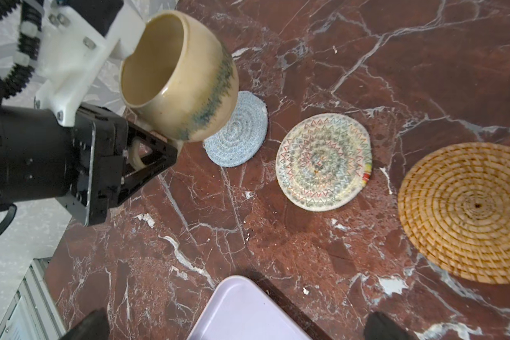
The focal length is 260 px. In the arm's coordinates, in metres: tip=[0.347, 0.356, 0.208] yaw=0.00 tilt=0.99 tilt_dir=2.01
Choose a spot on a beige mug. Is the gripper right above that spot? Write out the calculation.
Beige mug: pixel (179, 71)
Going straight down, the gripper lands at: (341, 301)
Gap right in the picture ≈ -0.055 m
Gap up in the picture ≈ 0.149 m
Picture right, in the arm's axes = (cos(yaw), sin(yaw)) = (cos(0.00), sin(0.00)) = (1.000, 0.000)
Picture up, in the arm's axes = (-sin(yaw), cos(yaw)) = (0.000, 1.000)
Move = gap right × picture right + gap up × picture up = -0.055 × (1.000, 0.000) + 0.149 × (0.000, 1.000) = (-0.055, 0.149) m
New position = tip + move = (0.347, 0.356) + (-0.055, 0.149) = (0.292, 0.505) m
Length of the move = √((-0.055)² + 0.149²) = 0.159 m
Lined up (within 0.02 m)? 0.159 ≥ 0.02, so no
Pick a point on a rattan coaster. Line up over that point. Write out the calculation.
Rattan coaster: pixel (488, 210)
Going straight down, the gripper lands at: (341, 301)
Gap right in the picture ≈ 0.123 m
Gap up in the picture ≈ 0.064 m
Picture right, in the arm's axes = (cos(yaw), sin(yaw)) = (cos(0.00), sin(0.00)) = (1.000, 0.000)
Picture up, in the arm's axes = (-sin(yaw), cos(yaw)) = (0.000, 1.000)
Move = gap right × picture right + gap up × picture up = 0.123 × (1.000, 0.000) + 0.064 × (0.000, 1.000) = (0.123, 0.064) m
New position = tip + move = (0.347, 0.356) + (0.123, 0.064) = (0.470, 0.420) m
Length of the move = √(0.123² + 0.064²) = 0.139 m
Lined up to begin with (within 0.02 m)? 0.139 ≥ 0.02, so no
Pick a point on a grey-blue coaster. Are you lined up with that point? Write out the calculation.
Grey-blue coaster: pixel (235, 142)
Going straight down, the gripper lands at: (341, 301)
Gap right in the picture ≈ -0.109 m
Gap up in the picture ≈ 0.186 m
Picture right, in the arm's axes = (cos(yaw), sin(yaw)) = (cos(0.00), sin(0.00)) = (1.000, 0.000)
Picture up, in the arm's axes = (-sin(yaw), cos(yaw)) = (0.000, 1.000)
Move = gap right × picture right + gap up × picture up = -0.109 × (1.000, 0.000) + 0.186 × (0.000, 1.000) = (-0.109, 0.186) m
New position = tip + move = (0.347, 0.356) + (-0.109, 0.186) = (0.238, 0.542) m
Length of the move = √((-0.109)² + 0.186²) = 0.216 m
Lined up (within 0.02 m)? 0.216 ≥ 0.02, so no
